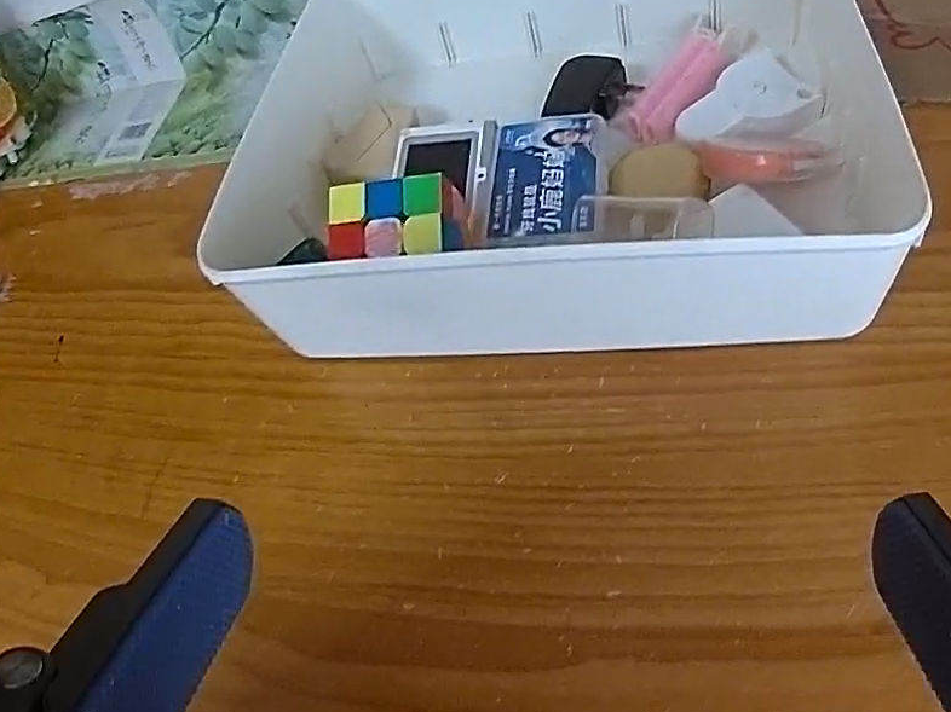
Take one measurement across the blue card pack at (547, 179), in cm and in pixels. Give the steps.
Real span ≈ 5.5 cm
Edge pixels: (493, 177), (601, 182)
Apparent span = √((601 - 493)² + (182 - 177)²) = 108 px
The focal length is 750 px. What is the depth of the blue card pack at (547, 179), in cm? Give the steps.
Depth = focal length · real span / apparent span = 750 · 5.5 / 108 = 38.2 cm
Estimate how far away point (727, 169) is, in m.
0.358
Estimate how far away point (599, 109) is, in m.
0.412
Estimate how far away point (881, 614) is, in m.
0.256
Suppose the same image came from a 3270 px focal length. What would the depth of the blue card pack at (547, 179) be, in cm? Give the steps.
Depth = focal length · real span / apparent span = 3270 · 5.5 / 108 = 166.5 cm
